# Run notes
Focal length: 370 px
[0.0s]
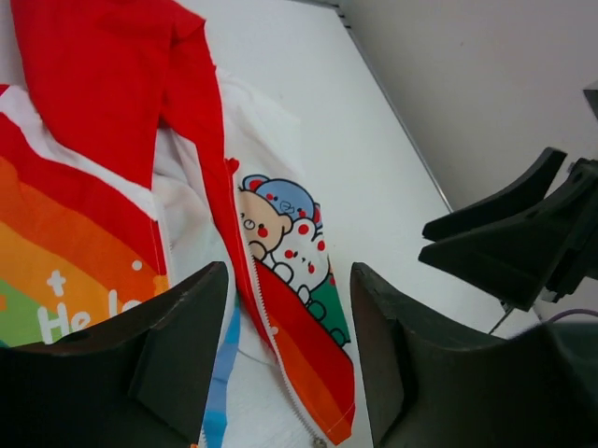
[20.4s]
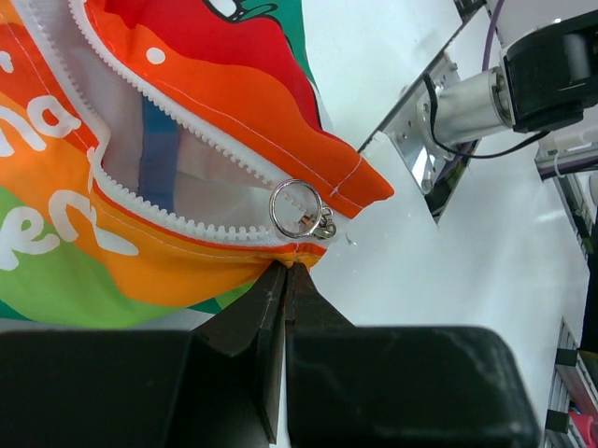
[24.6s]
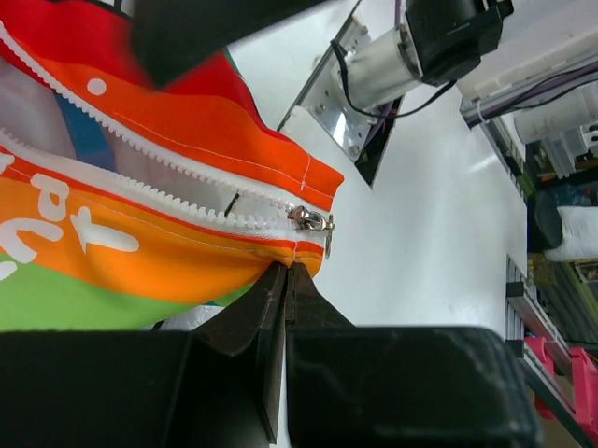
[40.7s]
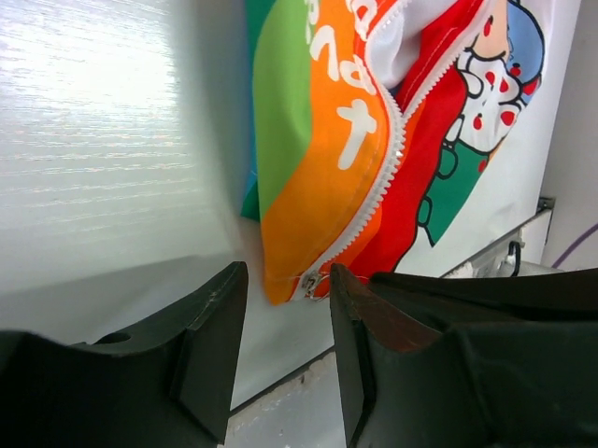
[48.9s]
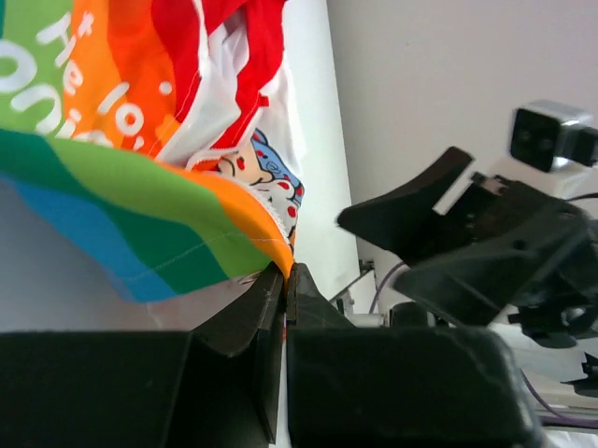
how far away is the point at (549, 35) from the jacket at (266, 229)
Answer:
802 mm
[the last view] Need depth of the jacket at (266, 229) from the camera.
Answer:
139 mm
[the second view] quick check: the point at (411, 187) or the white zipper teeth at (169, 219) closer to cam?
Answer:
the white zipper teeth at (169, 219)
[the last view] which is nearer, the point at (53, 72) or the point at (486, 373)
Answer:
the point at (486, 373)
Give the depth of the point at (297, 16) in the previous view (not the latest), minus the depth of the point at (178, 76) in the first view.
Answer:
-291 mm
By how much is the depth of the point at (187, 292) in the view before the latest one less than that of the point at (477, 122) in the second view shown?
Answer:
229 mm
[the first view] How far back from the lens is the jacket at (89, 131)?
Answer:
328 mm
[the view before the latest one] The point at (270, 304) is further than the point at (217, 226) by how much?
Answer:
37 mm
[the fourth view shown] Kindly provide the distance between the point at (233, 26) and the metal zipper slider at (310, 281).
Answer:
128 mm
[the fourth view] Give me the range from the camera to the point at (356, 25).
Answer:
182 mm
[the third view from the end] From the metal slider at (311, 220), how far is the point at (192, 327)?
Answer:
126 mm
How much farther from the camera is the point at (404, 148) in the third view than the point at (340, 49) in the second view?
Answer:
156 mm
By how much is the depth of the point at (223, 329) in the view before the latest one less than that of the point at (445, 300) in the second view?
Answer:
302 mm
